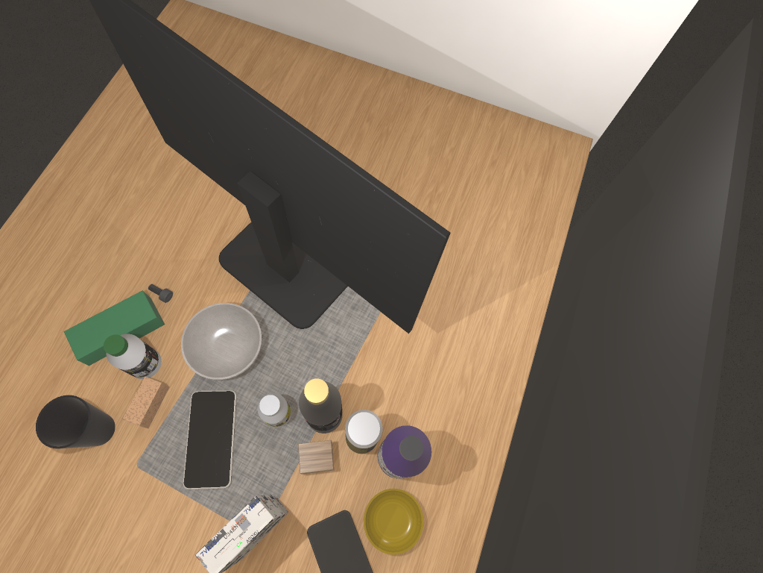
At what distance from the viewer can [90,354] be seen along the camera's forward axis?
840 mm

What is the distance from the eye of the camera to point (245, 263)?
94.0cm

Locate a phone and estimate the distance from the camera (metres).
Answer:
(210,440), 0.830 metres

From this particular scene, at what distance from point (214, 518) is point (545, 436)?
2.058ft

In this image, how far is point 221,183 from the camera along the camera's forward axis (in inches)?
33.18

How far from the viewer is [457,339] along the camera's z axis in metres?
0.923

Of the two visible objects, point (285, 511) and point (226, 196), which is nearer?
point (285, 511)

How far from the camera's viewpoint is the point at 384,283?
688 mm

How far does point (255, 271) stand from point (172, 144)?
0.822 ft

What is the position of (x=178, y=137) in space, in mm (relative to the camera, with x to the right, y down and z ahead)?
(-316, -231, 808)

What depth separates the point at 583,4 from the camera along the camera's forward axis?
0.853 metres

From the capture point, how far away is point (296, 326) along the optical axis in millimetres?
905

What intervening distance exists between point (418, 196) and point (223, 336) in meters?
0.453

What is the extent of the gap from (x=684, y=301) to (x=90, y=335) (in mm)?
889

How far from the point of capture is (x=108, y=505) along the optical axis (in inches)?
31.34

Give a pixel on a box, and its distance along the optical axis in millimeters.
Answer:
(146,402), 814 millimeters

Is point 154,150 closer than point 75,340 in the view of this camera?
No

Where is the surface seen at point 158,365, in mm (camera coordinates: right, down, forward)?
(-372, 132, 867)

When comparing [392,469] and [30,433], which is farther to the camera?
[30,433]
